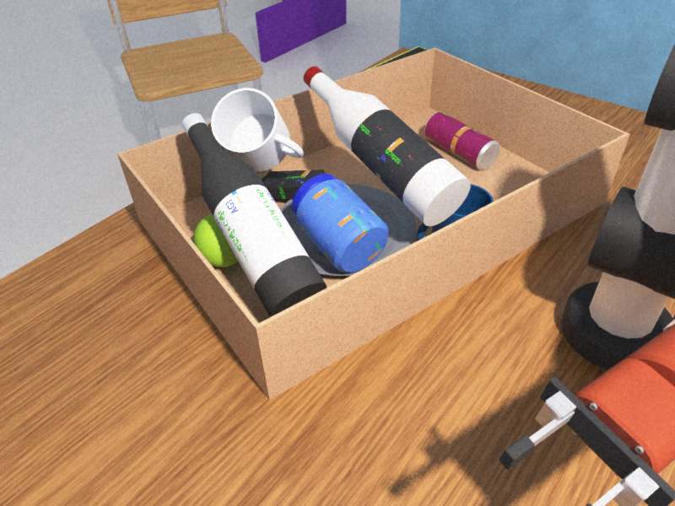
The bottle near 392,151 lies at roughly 700 mm from the camera.
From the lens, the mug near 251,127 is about 829 mm away.
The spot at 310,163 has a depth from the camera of 967 mm.
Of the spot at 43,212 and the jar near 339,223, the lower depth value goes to the jar near 339,223.
